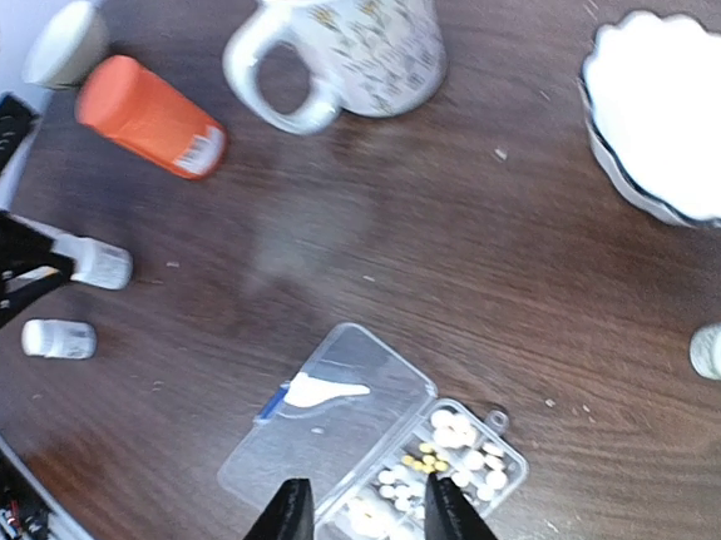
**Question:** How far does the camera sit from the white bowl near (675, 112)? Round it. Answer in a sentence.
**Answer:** It's about 7 inches away.

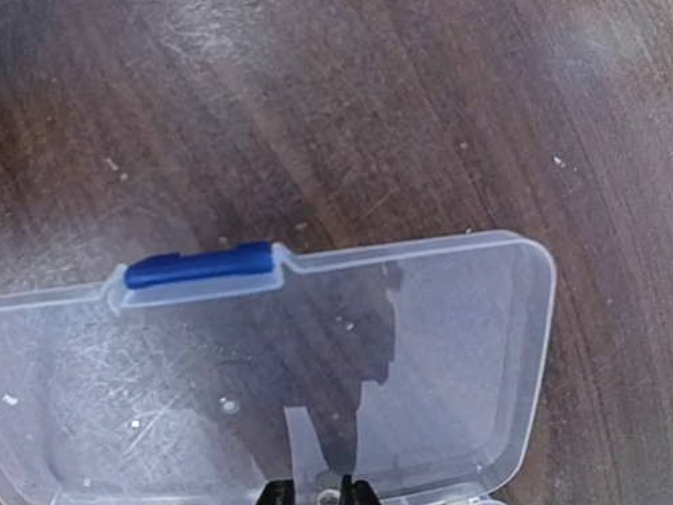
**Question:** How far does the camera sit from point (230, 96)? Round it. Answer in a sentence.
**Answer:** It's about 4 inches away.

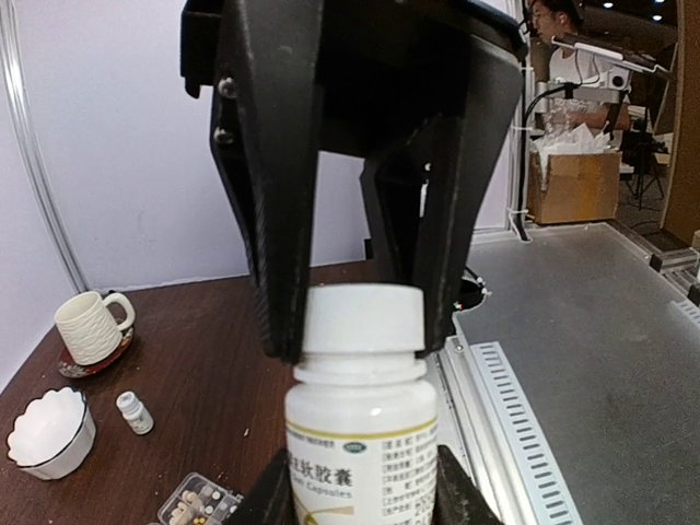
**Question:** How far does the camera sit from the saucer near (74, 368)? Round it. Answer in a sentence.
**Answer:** It's about 18 inches away.

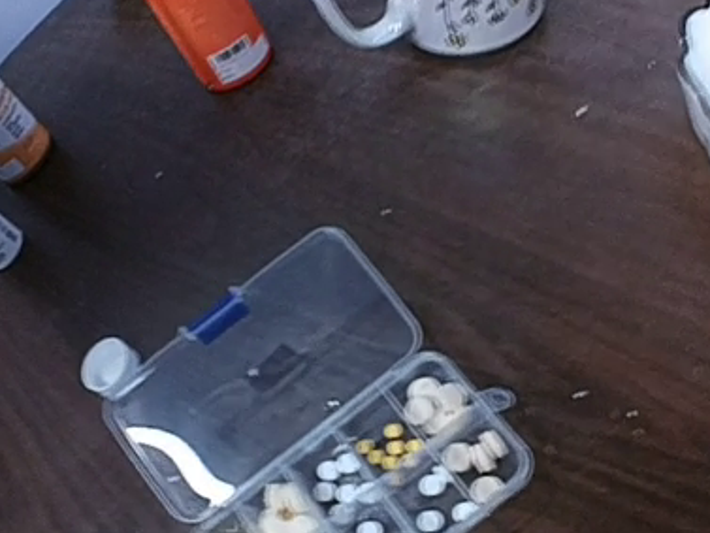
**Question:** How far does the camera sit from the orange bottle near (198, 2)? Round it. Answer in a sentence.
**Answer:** It's about 14 inches away.

